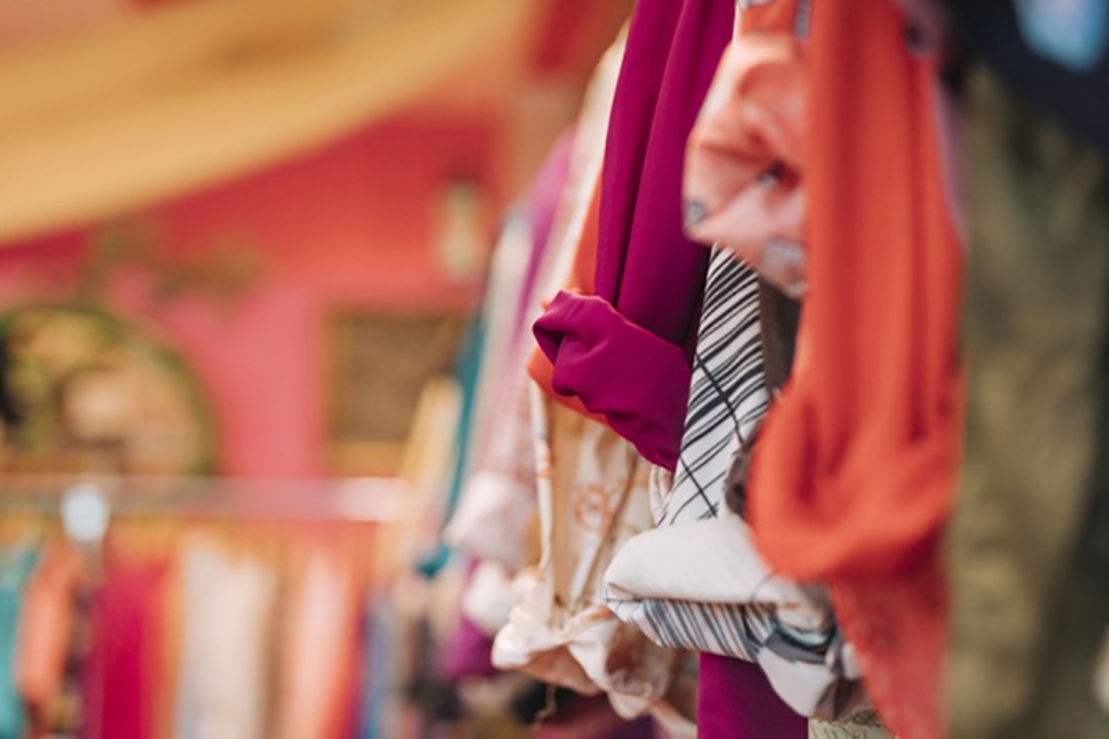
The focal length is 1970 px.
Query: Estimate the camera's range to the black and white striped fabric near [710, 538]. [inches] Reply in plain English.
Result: From the viewpoint of this photo, the black and white striped fabric near [710, 538] is 44.7 inches away.
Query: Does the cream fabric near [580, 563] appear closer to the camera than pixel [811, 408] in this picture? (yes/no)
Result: No
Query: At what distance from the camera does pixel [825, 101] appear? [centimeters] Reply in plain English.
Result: The distance between the lens and pixel [825, 101] is 99.1 centimeters.
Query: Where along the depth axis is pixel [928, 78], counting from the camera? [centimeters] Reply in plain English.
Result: In this image, the depth of pixel [928, 78] is roughly 98.4 centimeters.
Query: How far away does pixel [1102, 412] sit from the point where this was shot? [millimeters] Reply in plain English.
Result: The z-distance from the camera to pixel [1102, 412] is 914 millimeters.
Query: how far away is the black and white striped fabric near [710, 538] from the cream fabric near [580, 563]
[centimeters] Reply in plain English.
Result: A string stretched from the cream fabric near [580, 563] to the black and white striped fabric near [710, 538] would measure 29.7 centimeters.
